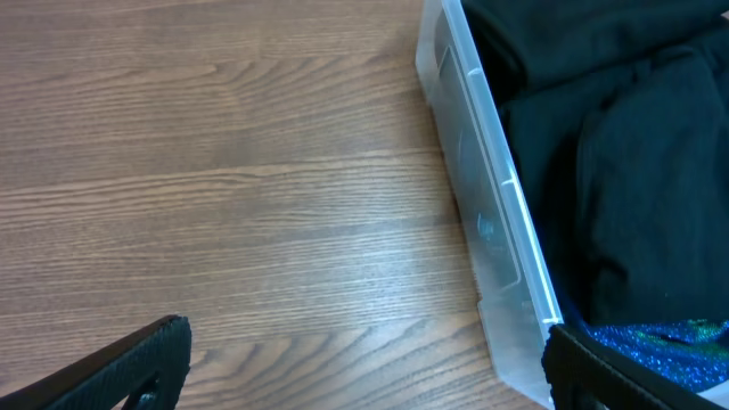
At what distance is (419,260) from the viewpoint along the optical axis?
0.34 metres

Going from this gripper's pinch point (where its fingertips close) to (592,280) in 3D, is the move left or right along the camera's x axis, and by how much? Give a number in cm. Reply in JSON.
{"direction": "right", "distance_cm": 13.1}

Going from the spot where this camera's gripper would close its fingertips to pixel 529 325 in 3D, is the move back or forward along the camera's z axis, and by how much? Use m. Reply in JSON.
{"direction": "forward", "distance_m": 0.134}

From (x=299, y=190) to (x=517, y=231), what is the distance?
0.21m

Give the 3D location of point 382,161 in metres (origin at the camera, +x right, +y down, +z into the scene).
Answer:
(0.016, -0.044, 0.365)

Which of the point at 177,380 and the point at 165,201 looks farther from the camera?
the point at 165,201

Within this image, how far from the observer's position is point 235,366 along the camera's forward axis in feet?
0.97

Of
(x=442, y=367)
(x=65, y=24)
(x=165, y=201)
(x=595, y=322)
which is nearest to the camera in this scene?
(x=595, y=322)

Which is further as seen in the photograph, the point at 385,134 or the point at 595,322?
the point at 385,134

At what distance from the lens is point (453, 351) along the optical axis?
1.023ft

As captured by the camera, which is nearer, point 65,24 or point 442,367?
point 442,367

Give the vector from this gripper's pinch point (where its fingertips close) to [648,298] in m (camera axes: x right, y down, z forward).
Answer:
(0.153, 0.016, 0.101)

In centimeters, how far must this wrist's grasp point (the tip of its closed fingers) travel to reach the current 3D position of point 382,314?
23.1

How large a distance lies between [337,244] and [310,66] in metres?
0.20

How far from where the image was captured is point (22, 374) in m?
0.28

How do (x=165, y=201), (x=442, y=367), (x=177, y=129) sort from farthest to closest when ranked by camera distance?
(x=177, y=129), (x=165, y=201), (x=442, y=367)

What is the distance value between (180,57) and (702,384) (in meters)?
0.50

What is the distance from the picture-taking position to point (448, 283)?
331 mm

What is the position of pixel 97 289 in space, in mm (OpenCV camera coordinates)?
(-225, 70, 307)

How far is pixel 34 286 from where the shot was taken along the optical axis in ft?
1.00

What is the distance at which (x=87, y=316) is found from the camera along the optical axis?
30.0cm

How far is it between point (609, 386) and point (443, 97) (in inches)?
11.32

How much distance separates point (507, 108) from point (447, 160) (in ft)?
0.32

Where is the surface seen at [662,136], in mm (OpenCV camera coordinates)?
(168, -40, 208)

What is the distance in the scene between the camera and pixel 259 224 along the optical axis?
1.100 feet

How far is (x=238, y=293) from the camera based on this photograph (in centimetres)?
31.5

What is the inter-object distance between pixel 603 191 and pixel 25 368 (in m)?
0.43
